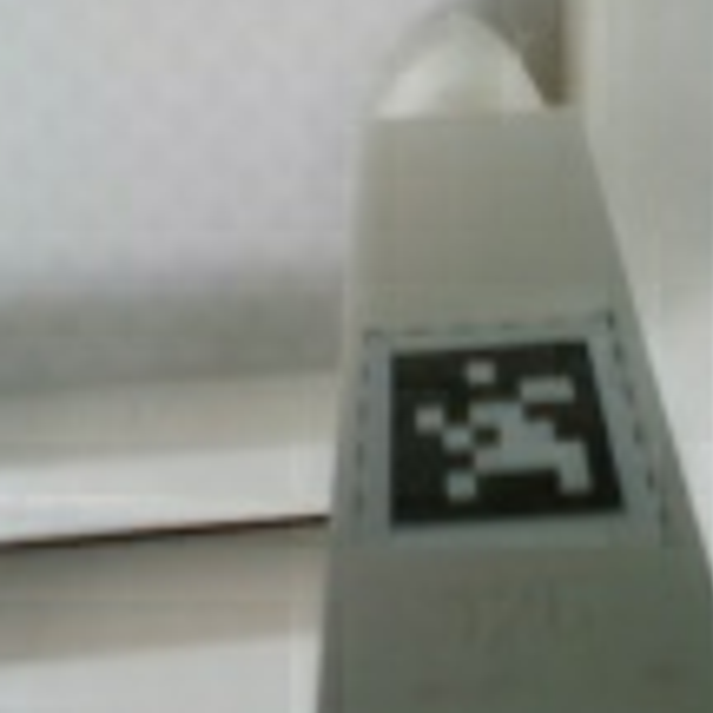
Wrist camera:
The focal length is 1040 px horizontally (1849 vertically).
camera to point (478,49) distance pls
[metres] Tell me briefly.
0.173m or so.
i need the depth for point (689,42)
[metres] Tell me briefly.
Looks like 0.154m.
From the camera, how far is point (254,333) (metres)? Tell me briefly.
It's about 0.189m away.
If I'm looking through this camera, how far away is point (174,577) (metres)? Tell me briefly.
About 0.176m.
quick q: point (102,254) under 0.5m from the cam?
Yes
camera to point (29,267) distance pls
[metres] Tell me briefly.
I'd say 0.190m.
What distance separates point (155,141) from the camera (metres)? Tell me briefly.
0.185m, roughly.
